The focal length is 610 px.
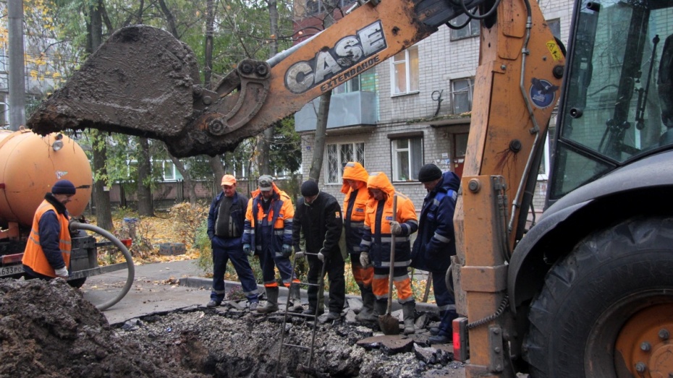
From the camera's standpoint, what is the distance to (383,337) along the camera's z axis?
246 inches

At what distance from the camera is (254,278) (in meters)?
8.30

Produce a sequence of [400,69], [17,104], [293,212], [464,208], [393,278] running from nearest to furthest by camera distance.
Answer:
1. [464,208]
2. [393,278]
3. [293,212]
4. [17,104]
5. [400,69]

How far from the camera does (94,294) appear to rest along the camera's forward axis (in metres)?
10.2

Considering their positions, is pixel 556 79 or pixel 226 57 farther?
pixel 226 57

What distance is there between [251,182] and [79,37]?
11.9m

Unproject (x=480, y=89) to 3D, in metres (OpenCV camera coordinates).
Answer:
(0.91, -0.63, 3.86)

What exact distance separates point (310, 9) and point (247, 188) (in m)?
16.2

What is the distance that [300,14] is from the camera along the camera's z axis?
527 inches

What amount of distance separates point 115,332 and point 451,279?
3.90 metres

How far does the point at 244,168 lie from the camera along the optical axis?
3020 cm

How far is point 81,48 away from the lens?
19000 millimetres

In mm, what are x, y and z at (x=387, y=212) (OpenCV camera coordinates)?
(559, 254, 6699)

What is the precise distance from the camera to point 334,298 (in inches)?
281

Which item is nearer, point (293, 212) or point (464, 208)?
point (464, 208)

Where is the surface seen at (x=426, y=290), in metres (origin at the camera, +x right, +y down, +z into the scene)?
(1.12, 1.26, 7.60)

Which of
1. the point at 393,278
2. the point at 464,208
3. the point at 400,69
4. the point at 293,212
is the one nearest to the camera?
the point at 464,208

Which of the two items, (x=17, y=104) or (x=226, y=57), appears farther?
(x=226, y=57)

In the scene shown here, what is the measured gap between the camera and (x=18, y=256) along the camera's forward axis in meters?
8.60

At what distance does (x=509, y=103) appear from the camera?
3.84 metres

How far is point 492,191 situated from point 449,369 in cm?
249

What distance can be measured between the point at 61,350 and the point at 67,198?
9.58 ft

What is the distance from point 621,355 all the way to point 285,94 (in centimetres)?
246
